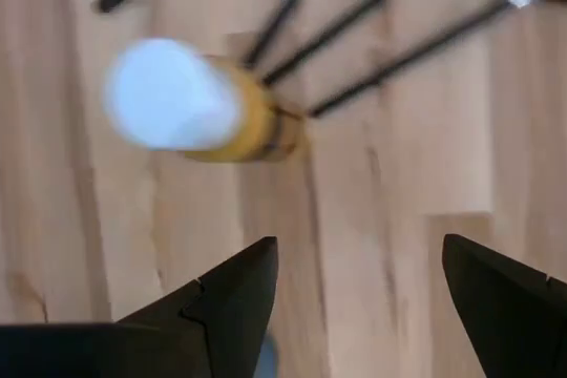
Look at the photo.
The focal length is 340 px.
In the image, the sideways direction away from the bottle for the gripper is right.
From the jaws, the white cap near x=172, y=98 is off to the left as seen in the photo.
